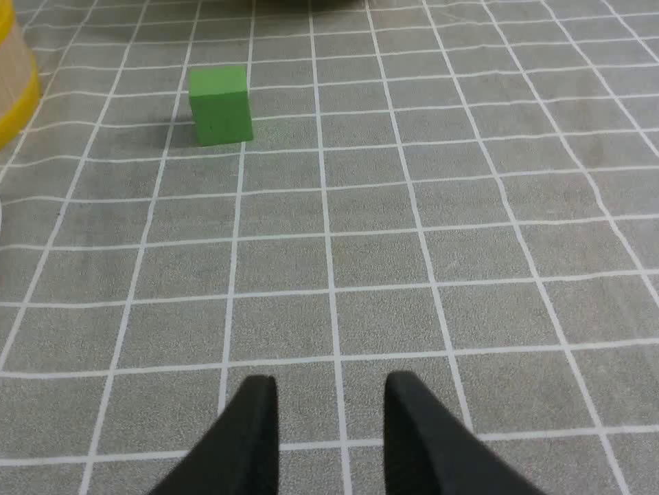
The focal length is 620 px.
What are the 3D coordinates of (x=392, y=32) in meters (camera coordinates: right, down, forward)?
(0.049, -0.168, 0.496)

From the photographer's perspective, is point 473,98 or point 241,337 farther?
point 473,98

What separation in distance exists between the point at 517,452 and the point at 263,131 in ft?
0.818

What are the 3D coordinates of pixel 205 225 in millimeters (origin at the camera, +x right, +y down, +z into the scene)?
(-66, -12, 331)

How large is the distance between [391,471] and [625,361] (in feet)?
0.620

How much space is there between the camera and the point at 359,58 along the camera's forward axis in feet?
1.536

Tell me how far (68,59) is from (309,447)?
382 mm

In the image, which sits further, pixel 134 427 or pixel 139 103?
pixel 139 103

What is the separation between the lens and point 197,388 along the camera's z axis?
10.02 inches

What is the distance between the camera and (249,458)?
0.084 m

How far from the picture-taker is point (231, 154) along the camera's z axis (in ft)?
1.247

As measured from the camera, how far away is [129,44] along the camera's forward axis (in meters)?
0.496

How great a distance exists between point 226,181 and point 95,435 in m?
0.167

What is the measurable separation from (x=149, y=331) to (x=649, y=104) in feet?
1.108

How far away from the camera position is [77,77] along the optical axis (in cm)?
45.7

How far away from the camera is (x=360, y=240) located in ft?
1.049

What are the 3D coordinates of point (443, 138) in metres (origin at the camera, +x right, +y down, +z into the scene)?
(0.070, -0.067, 0.386)

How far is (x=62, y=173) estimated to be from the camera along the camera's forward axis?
36.7 cm

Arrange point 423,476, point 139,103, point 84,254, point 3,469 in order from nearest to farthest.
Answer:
point 423,476 < point 3,469 < point 84,254 < point 139,103

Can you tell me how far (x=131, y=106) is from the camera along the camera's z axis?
425 mm

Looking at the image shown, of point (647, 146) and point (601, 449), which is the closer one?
point (601, 449)

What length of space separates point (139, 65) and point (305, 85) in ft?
0.432

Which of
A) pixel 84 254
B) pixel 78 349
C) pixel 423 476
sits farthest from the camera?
pixel 84 254
